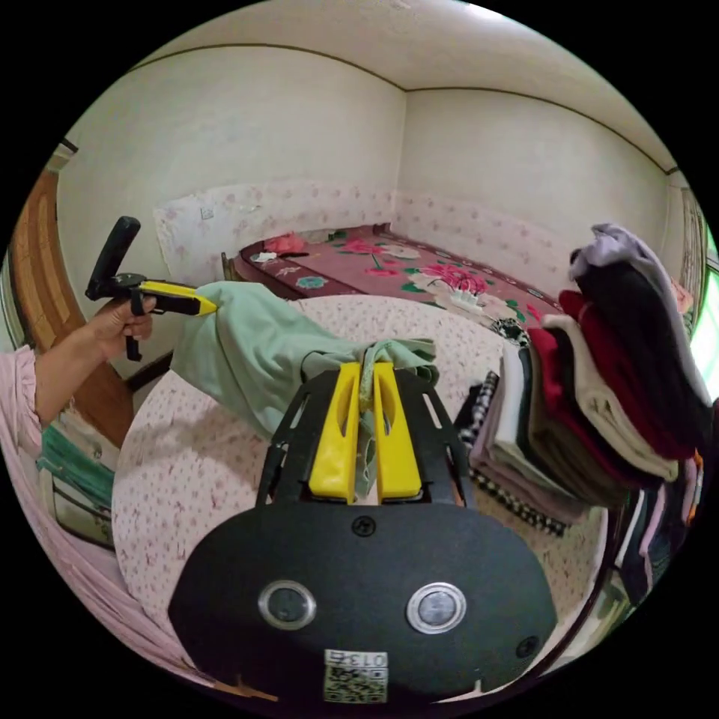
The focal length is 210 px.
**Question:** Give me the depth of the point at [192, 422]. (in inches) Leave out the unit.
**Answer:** 14.5

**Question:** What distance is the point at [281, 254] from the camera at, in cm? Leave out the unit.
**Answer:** 144.4

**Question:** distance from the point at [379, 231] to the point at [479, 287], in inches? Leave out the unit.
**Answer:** 63.3

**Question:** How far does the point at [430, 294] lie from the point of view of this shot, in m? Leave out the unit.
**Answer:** 1.074

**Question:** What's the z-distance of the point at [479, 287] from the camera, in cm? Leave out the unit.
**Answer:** 129.6

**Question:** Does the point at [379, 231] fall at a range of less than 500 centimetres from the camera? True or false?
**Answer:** true

